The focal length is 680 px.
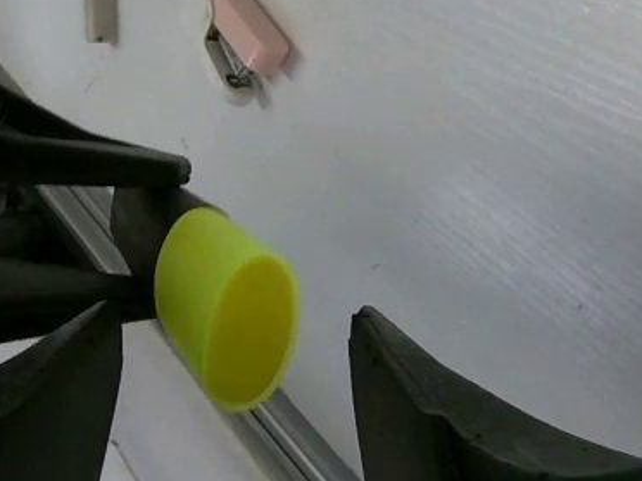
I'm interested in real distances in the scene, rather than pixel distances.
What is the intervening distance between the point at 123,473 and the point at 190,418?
0.141m

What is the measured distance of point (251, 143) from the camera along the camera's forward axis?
38.3 cm

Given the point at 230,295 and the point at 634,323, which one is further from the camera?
the point at 634,323

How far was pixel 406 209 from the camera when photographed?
31.5 centimetres

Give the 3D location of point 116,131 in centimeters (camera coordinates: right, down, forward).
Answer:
(-15.1, -8.0, 48.6)

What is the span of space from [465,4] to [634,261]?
119 mm

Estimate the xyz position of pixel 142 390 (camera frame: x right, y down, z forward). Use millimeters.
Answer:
(-137, 115, 509)

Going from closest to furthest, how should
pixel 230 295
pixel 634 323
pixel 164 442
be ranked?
pixel 230 295
pixel 634 323
pixel 164 442

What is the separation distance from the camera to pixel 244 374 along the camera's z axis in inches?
4.13

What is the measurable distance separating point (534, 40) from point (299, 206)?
0.149m

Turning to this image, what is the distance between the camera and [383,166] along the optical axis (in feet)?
1.050

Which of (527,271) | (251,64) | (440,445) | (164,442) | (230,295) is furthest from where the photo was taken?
(164,442)

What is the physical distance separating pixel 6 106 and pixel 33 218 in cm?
44.3

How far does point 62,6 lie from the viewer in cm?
51.3

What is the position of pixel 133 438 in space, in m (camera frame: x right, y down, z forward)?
(-0.150, 0.159, 0.533)

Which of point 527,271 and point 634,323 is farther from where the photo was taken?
point 527,271

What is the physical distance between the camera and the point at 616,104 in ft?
0.804

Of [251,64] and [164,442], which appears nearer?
[251,64]

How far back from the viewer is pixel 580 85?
252mm

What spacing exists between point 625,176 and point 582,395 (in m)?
0.086

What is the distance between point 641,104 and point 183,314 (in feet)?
0.632

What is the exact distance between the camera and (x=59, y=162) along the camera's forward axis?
5.30 inches

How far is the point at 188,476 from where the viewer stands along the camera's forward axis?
481 millimetres
